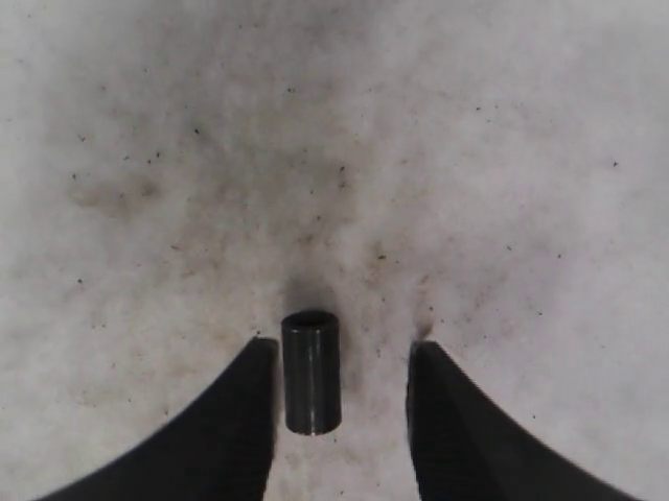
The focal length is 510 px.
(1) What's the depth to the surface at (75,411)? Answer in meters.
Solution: Approximately 0.170 meters.
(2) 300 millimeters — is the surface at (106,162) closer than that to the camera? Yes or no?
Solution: Yes.
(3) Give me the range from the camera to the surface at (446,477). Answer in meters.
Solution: Approximately 0.090 meters.
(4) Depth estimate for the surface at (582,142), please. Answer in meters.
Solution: Approximately 0.161 meters.
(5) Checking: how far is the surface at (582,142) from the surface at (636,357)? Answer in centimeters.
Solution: Approximately 7.5 centimeters.
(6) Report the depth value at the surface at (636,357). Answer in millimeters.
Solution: Approximately 174 millimeters.
